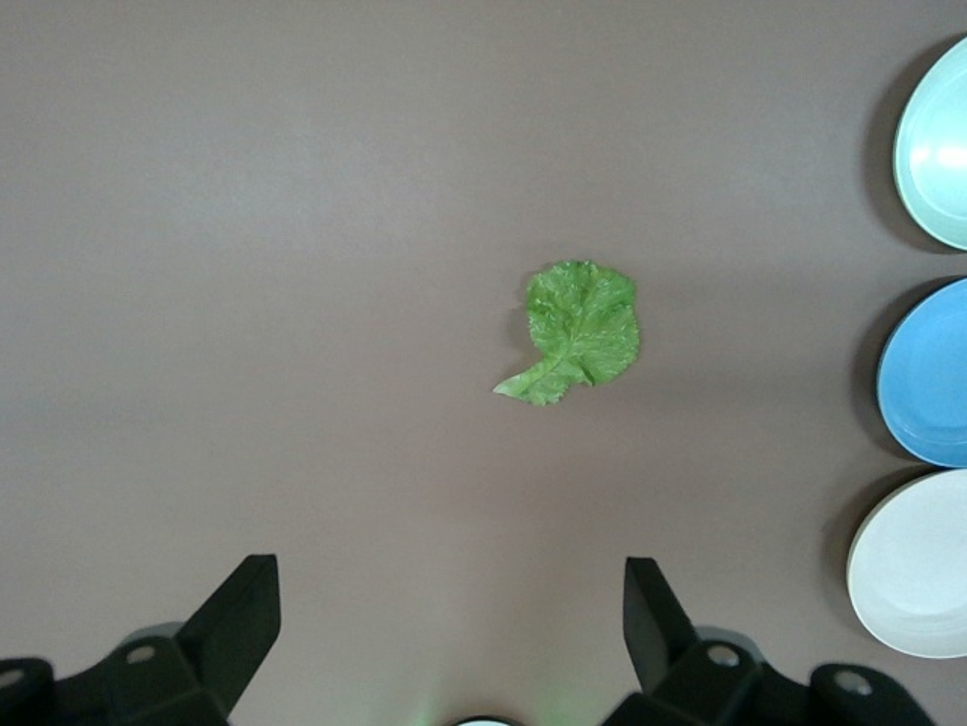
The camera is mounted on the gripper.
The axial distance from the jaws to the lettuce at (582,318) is 42cm.
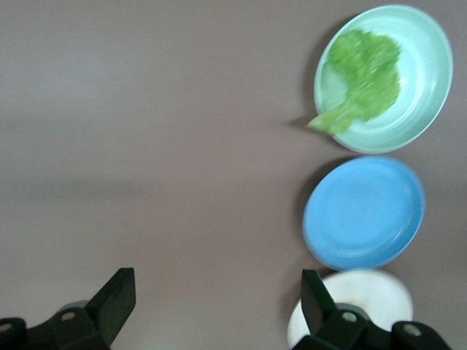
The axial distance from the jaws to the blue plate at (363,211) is 31cm.
